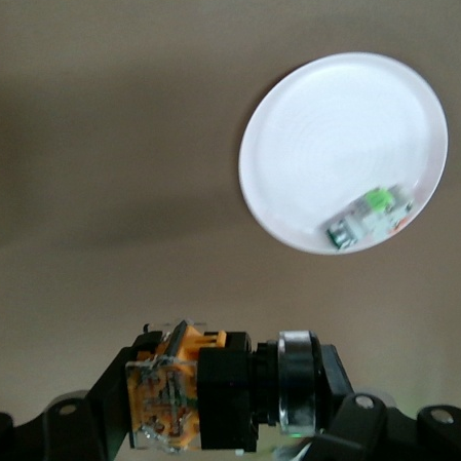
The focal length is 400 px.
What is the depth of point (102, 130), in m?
0.346
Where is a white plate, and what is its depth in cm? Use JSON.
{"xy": [350, 124], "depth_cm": 35.1}
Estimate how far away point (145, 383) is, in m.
0.127
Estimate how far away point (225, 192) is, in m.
0.378
